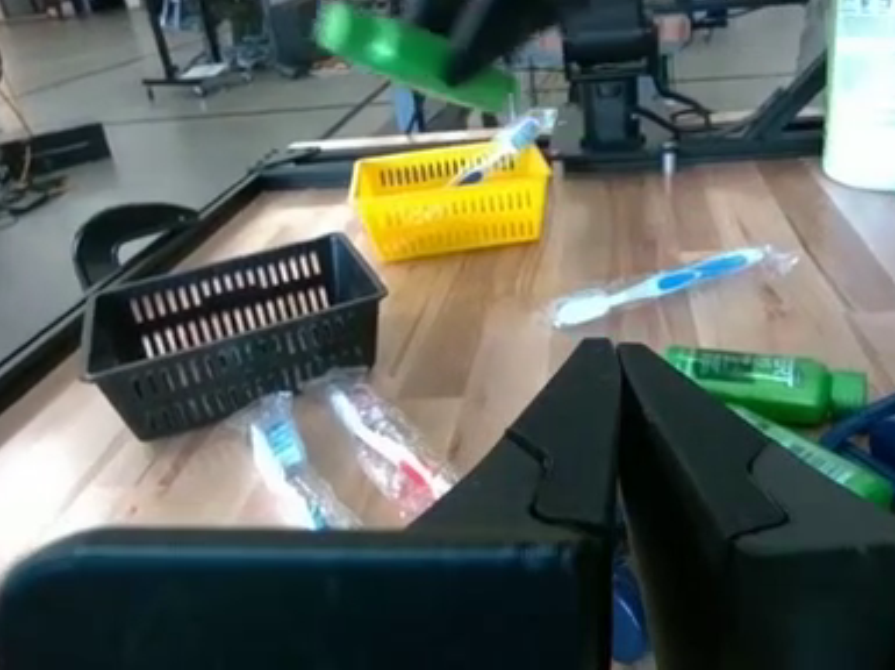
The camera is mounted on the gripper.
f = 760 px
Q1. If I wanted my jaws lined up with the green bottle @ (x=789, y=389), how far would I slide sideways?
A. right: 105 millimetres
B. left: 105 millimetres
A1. A

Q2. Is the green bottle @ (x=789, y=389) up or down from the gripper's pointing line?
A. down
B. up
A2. A

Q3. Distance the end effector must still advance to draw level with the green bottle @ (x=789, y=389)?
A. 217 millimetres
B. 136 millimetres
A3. A

